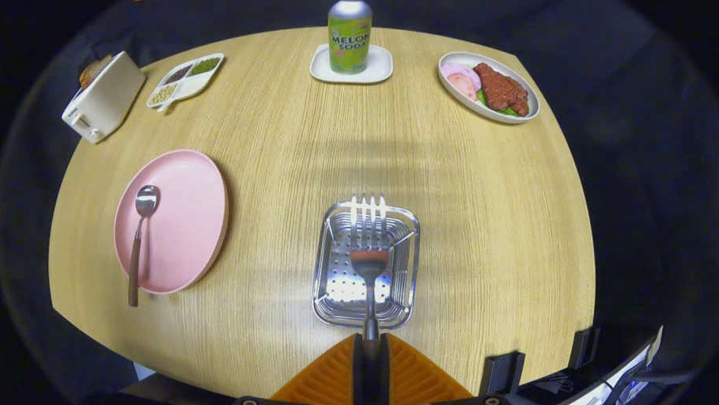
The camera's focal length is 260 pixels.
Operator: Need the farther of the surface at (342, 187) and the surface at (401, 305) from the camera. Return JSON.
Robot: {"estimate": "surface at (342, 187)"}
Operator: Do you see a round pink plate anywhere? Return JSON.
Robot: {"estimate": true}
Operator: What's the z-distance of the surface at (480, 221) from the camera? Report lengths in metres. Return JSON.
Robot: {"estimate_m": 0.302}
